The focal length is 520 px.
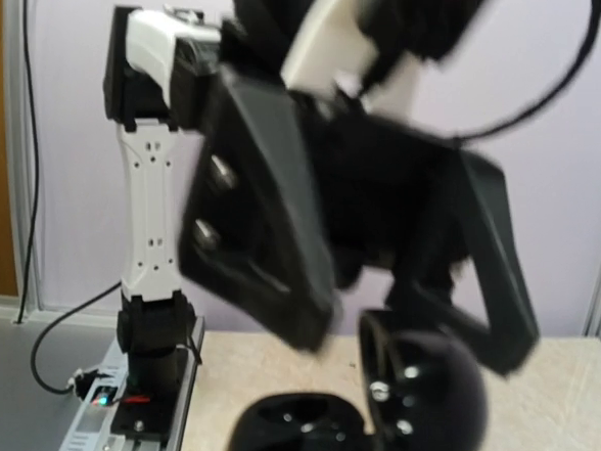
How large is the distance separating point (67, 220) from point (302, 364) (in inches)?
17.09

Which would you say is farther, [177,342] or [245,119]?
[177,342]

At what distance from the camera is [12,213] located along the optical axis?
761mm

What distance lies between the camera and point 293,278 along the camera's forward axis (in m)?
0.118

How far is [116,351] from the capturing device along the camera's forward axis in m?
0.730

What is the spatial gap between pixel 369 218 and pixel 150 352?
49.0cm

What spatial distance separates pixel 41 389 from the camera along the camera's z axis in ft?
2.020

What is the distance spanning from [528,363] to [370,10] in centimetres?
77.0

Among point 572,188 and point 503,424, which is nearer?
point 503,424

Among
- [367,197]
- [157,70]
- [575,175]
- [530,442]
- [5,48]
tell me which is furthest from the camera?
[575,175]

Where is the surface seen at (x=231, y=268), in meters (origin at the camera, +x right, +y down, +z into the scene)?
(-0.020, 0.013, 0.151)

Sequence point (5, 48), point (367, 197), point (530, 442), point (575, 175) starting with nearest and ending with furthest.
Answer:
point (367, 197), point (530, 442), point (5, 48), point (575, 175)

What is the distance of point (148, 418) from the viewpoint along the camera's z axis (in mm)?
575

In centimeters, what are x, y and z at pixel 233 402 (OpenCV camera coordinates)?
(-8.5, 22.6, 64.3)

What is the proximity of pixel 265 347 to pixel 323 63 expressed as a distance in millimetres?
656

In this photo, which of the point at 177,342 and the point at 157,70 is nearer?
the point at 157,70

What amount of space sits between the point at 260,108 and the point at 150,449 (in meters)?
0.510

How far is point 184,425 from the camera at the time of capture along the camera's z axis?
59.0cm

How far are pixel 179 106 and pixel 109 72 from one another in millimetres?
236

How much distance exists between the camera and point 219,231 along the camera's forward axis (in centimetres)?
16.1

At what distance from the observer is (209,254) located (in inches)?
6.24

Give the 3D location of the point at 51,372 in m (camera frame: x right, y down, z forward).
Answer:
(-0.340, 0.201, 0.656)

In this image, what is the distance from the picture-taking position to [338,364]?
75.2 centimetres
